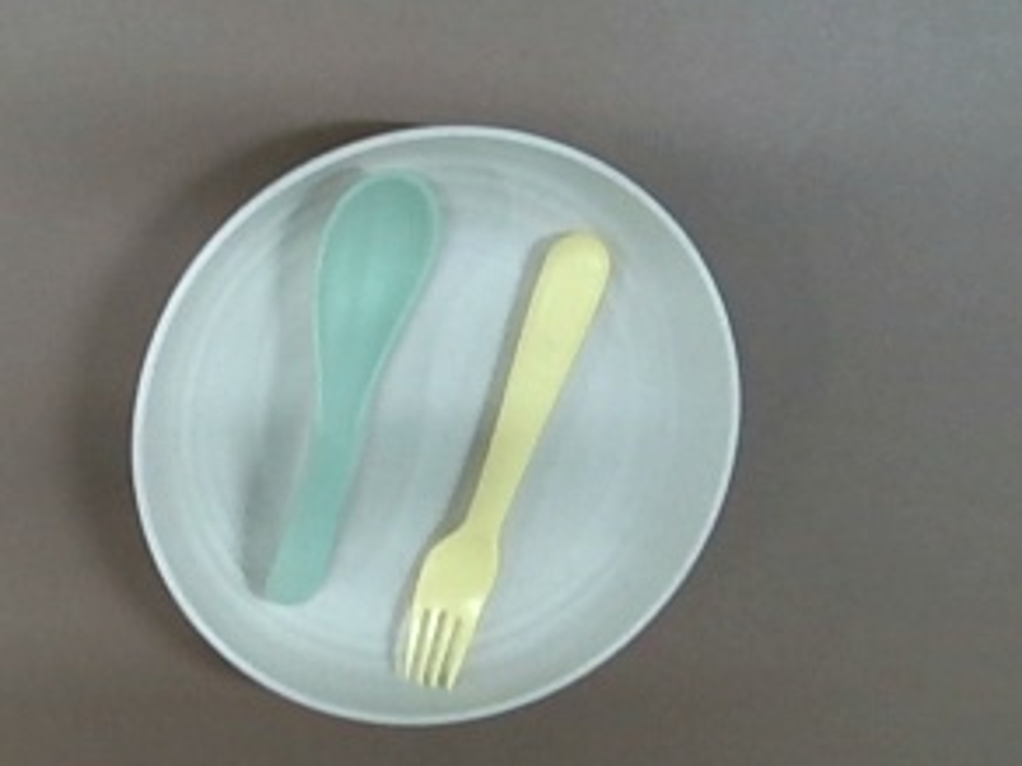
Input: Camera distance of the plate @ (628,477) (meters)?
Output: ~0.471 meters
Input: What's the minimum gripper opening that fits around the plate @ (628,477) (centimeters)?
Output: ~19.8 centimeters
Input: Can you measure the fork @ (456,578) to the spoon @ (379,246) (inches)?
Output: ~4.8 inches
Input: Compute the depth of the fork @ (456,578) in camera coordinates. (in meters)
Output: ~0.465 meters
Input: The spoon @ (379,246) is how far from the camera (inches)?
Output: ~16.6 inches
